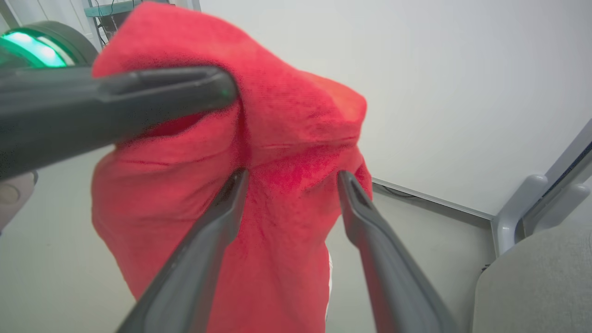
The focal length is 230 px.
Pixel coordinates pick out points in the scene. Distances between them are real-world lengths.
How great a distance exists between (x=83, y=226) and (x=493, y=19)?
116.3 centimetres

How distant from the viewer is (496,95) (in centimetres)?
44.3

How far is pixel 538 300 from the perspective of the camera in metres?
0.26

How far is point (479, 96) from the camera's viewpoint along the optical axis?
0.46m

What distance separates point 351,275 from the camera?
567mm

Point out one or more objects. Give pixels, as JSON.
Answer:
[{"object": "hanging garment", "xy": [286, 116]}]

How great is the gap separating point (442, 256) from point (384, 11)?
0.62 meters

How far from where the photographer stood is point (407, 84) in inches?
20.33

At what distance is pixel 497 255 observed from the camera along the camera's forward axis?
52.6 cm

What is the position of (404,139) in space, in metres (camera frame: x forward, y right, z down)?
(0.596, 0.293, -0.067)

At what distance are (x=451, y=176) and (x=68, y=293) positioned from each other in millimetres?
1034

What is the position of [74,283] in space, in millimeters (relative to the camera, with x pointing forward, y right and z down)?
(558, -573, 310)

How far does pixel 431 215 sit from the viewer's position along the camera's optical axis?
704 millimetres

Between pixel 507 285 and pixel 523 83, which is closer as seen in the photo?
pixel 507 285

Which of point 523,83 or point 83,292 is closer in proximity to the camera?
point 523,83

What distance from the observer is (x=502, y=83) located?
42.6cm

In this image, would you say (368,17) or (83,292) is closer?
(368,17)

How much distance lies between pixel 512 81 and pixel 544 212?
14.08 inches
